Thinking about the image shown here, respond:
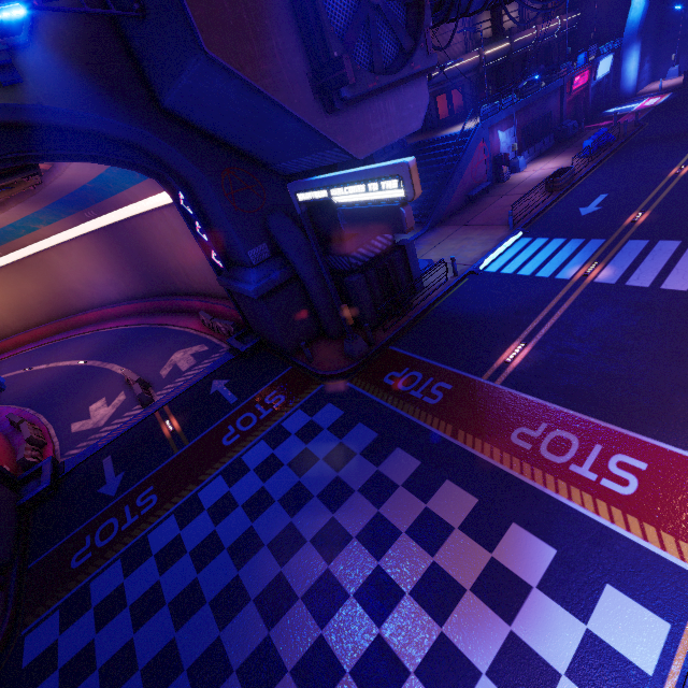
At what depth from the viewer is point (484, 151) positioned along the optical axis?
2586 centimetres

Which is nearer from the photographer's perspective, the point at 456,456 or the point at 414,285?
the point at 456,456

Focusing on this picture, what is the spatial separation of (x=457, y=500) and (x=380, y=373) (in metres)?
5.94

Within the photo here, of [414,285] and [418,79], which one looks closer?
[418,79]

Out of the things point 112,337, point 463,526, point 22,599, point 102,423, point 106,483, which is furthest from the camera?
point 112,337

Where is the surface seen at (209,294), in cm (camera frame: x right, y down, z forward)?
(-962, -356, 2453)

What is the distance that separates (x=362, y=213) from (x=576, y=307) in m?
9.35

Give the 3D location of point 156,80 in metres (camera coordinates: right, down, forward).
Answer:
(-5.75, -8.09, 10.54)

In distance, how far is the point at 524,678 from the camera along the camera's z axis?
234 inches

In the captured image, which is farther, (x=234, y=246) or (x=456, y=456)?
(x=234, y=246)

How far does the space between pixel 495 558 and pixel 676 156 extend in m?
26.9

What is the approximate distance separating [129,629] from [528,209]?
2647 centimetres

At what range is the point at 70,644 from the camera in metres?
9.12

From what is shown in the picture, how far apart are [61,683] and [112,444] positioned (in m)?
9.41

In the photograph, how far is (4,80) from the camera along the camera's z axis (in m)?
9.12

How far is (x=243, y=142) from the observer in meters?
12.4

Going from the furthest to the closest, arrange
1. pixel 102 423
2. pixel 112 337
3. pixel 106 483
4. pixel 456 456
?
pixel 112 337 → pixel 102 423 → pixel 106 483 → pixel 456 456

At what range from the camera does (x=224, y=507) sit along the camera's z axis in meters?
11.0

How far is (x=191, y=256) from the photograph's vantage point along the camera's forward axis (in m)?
22.3

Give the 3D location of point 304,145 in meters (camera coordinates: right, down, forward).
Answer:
(-1.28, -6.47, 11.23)

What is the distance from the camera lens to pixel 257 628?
7953 mm

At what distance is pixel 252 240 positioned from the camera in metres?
14.6

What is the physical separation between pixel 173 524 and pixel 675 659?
40.4 ft
